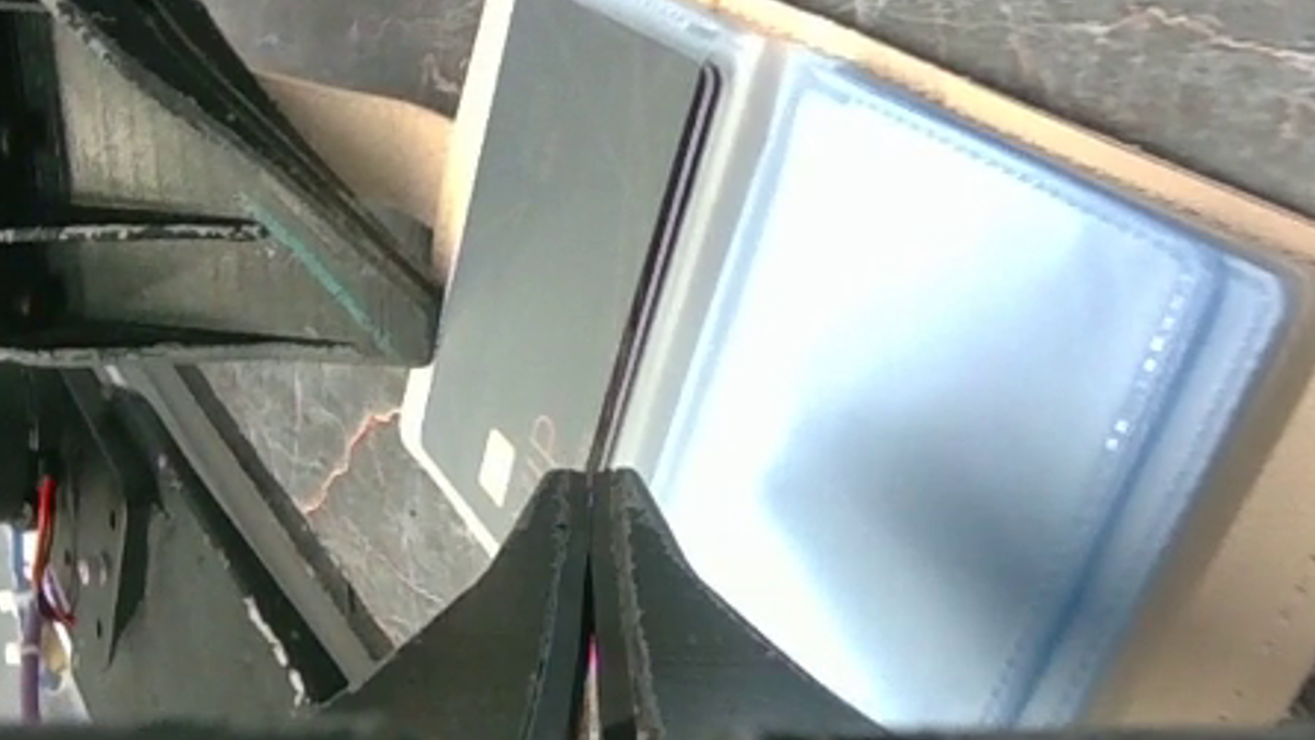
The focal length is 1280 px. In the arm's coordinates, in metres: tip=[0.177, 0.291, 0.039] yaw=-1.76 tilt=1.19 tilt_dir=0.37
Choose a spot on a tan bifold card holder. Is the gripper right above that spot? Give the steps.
Tan bifold card holder: pixel (700, 86)
Spot straight below the gripper: (737, 485)
Error right in the image ≈ -0.007 m
Error up in the image ≈ 0.053 m
Image right, in the arm's axes = (cos(yaw), sin(yaw)) = (cos(-1.76), sin(-1.76)) = (-0.188, -0.982)
Image up, in the arm's axes = (-sin(yaw), cos(yaw)) = (0.982, -0.188)
Move = error right · image right + error up · image up = -0.007 · (-0.188, -0.982) + 0.053 · (0.982, -0.188) = (0.053, -0.003) m
New position = tip + move = (0.177, 0.291) + (0.053, -0.003) = (0.230, 0.288) m
Distance to move = √(0.053² + (-0.003)²) = 0.053 m
Lined up (within 0.02 m)? 0.053 ≥ 0.02, so no
